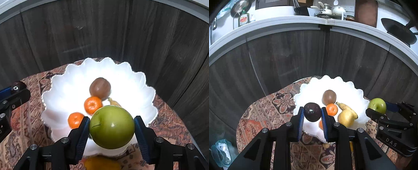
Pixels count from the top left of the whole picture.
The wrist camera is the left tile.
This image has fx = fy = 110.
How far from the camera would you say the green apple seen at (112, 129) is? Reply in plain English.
The camera is 9.4 centimeters from the green apple seen at (112, 129).
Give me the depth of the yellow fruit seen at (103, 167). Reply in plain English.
17.6 centimeters, roughly.
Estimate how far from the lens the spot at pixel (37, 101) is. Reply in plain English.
Roughly 31.7 centimeters from the viewpoint.
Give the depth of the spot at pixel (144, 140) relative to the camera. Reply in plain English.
The depth is 7.4 centimeters.
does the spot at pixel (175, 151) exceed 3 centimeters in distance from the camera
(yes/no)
Yes.
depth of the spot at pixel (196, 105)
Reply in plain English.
Roughly 23.7 centimeters from the viewpoint.
